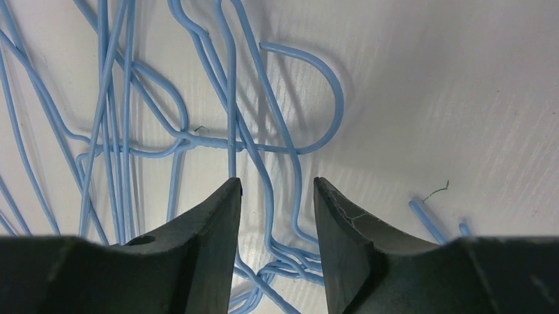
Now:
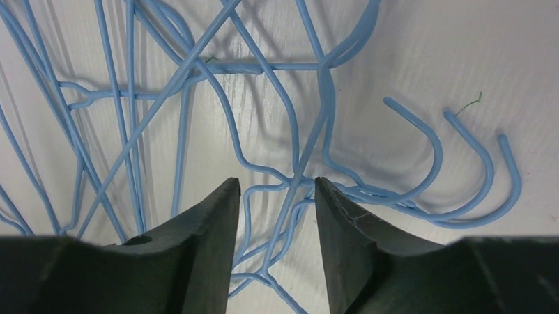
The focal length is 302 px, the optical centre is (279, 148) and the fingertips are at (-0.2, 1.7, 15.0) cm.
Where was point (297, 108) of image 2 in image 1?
[275, 184]
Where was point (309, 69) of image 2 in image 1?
[282, 152]
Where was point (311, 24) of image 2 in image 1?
[280, 115]
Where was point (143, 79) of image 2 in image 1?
[140, 138]
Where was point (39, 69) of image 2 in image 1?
[57, 122]
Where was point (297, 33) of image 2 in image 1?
[272, 120]
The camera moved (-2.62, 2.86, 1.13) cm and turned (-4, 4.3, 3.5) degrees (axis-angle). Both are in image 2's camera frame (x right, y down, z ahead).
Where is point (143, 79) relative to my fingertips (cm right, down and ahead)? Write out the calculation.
Same point in image 1: (140, 138)
Lens distortion: small
Without the rotation = (140, 138) rotated by (4, -4.3, -3.5) degrees = (110, 126)
Shift in y = 126 − 79 = 47 px
Pixels from centre = 126 − 148 = -22 px
Depth = (focal length × move down − pixels from centre × move ahead) / shift = (302 × 2.86 − (-22) × 1.13) / 47 = (863.72 − (-24.86)) / 47 = 888.58 / 47 = 18.9 cm
Right of the camera = (x − centre x) × depth / focal length = (143 − 279) × 18.9 / 302 = -8.5 cm
Down from the camera = (y − centre y) × depth / focal length = (79 − 148) × 18.9 / 302 = -4.3 cm
From the fingertips = (right, down, depth) − fingertips = (-8.5, -4.3, 18.9) − (-0.2, 1.7, 15.0) = (-8.3, -6.0, 3.9) cm
Between the fingers? no
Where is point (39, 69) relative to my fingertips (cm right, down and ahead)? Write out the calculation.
Same point in image 1: (57, 122)
Lens distortion: small
Without the rotation = (57, 122) rotated by (4, -4.3, -3.5) degrees = (16, 114)
Shift in y = 114 − 69 = 45 px
Pixels from centre = 114 − 148 = -34 px
Depth = (focal length × move down − pixels from centre × move ahead) / shift = (302 × 2.86 − (-34) × 1.13) / 45 = (863.72 − (-38.42)) / 45 = 902.14 / 45 = 20.0 cm
Right of the camera ≈ -16.1 cm
Down from the camera ≈ -5.3 cm
From the fingertips = (right, down, depth) − fingertips = (-16.1, -5.3, 20.0) − (-0.2, 1.7, 15.0) = (-15.9, -7.0, 5.0) cm
Between the fingers? no
